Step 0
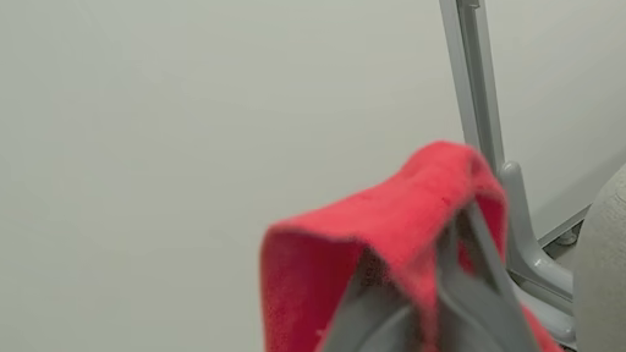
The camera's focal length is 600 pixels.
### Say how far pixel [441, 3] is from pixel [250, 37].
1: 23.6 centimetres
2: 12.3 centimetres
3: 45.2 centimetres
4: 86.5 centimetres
1

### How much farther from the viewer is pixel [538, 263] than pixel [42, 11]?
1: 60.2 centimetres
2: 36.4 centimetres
2

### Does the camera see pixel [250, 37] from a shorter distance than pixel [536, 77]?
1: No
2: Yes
2

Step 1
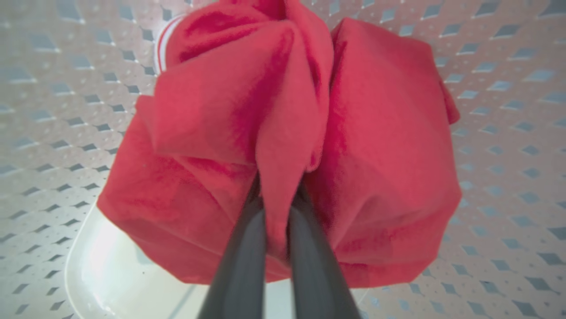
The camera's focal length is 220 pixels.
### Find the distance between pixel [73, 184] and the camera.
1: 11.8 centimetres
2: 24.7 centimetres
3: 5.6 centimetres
1

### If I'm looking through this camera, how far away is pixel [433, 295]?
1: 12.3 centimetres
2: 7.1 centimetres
1

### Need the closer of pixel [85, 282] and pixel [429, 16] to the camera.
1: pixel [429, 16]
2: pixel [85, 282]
1

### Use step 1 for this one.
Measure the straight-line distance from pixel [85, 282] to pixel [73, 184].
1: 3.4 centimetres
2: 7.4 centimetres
2

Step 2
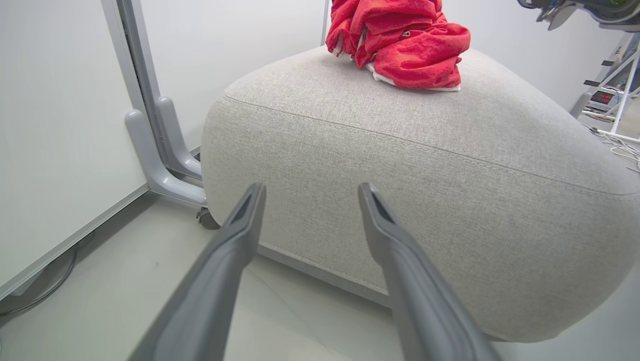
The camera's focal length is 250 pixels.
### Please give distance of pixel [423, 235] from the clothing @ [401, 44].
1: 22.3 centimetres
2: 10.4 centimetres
1

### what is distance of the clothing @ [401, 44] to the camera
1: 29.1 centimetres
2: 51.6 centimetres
1

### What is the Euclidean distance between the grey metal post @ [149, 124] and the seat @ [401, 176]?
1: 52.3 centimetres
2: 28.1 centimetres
1

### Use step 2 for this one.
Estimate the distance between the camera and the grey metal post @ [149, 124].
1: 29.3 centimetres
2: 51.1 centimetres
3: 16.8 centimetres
2

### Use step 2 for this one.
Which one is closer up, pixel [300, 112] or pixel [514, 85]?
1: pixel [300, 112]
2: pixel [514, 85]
1

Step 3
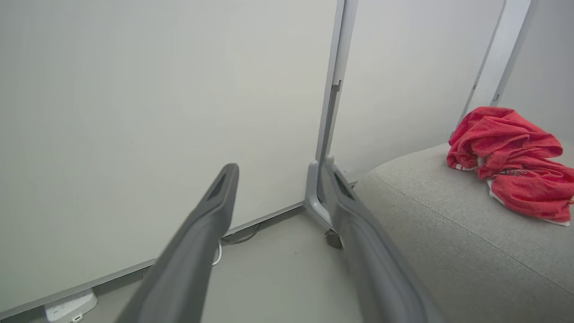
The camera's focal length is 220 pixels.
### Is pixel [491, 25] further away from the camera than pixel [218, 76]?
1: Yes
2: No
1

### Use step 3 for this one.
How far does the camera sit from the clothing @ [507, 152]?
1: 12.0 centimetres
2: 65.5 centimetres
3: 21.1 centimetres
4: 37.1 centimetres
4

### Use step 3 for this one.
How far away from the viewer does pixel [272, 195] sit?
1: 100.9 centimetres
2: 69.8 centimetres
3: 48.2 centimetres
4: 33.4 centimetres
2

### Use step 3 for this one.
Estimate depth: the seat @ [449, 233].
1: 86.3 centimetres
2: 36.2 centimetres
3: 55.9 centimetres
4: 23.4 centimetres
2

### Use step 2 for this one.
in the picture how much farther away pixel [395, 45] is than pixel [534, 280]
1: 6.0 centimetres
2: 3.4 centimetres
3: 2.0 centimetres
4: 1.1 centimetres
1

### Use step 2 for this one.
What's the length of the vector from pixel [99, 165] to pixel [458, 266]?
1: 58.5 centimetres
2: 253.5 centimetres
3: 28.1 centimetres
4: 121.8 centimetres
1

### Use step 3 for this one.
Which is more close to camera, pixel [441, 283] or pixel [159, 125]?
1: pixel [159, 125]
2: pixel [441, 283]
2

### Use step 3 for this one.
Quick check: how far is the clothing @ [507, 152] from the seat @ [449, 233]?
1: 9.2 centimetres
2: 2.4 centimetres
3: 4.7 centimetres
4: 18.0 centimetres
4

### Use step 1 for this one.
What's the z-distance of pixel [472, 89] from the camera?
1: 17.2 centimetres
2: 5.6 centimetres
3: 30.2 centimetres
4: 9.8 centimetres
4

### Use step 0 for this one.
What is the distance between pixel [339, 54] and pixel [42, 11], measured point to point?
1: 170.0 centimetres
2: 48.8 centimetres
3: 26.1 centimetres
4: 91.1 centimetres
3

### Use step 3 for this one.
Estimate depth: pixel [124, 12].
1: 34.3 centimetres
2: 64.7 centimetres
1

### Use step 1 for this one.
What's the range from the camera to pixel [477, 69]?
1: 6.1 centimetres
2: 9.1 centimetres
2

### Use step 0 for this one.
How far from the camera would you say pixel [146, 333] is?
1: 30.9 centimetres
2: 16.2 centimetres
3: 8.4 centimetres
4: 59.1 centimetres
4

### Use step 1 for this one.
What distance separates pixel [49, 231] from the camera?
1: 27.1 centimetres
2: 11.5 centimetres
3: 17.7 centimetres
2

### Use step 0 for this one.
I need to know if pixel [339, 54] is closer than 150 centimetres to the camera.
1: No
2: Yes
2

